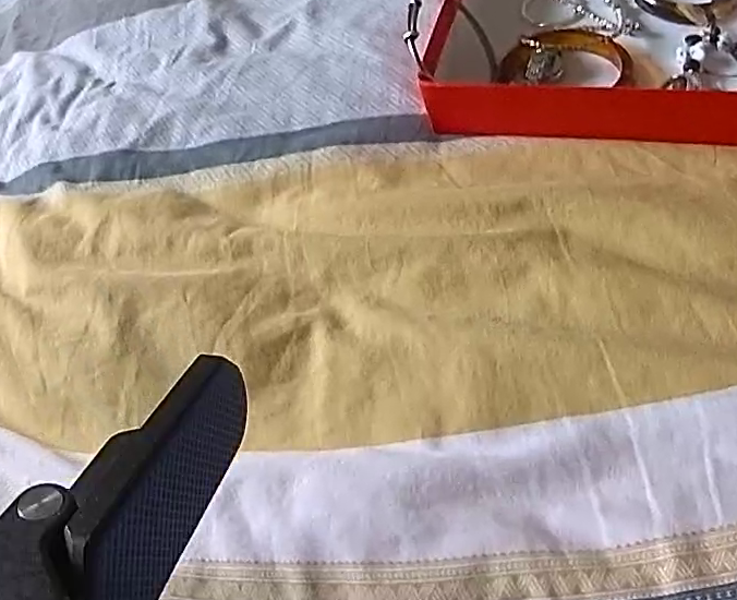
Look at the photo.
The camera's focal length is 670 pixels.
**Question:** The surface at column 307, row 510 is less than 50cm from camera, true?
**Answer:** Yep.

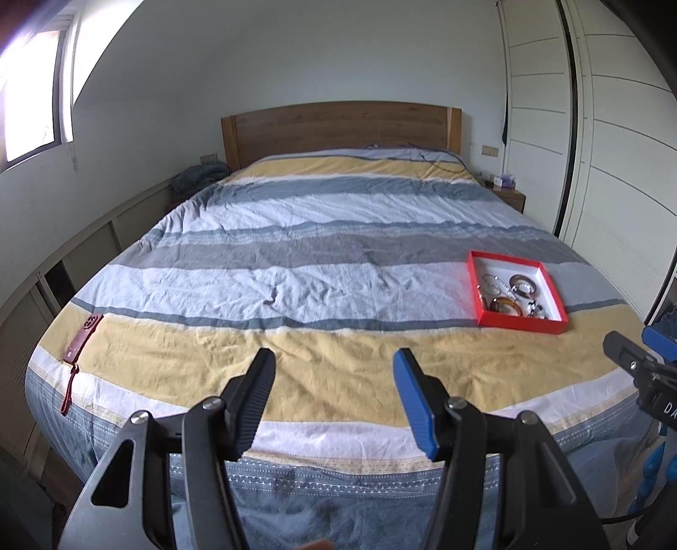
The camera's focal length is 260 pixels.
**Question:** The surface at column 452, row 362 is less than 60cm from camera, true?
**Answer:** Yep.

